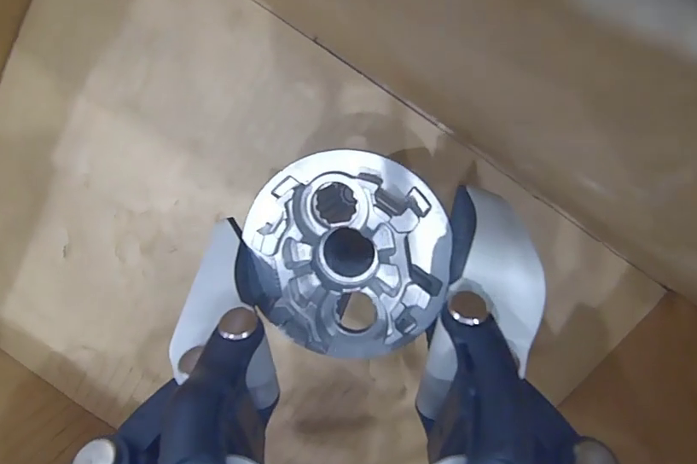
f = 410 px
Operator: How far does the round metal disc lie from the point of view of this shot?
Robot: About 10.9cm
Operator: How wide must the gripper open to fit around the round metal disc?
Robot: About 5.2cm
